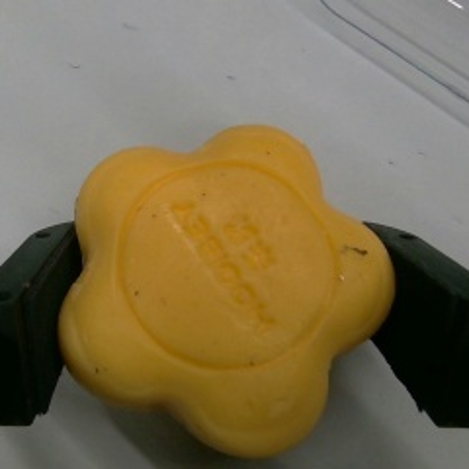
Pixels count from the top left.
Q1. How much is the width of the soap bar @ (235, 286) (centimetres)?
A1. Approximately 5.2 centimetres

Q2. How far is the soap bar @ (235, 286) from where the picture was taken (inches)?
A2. Approximately 2.8 inches

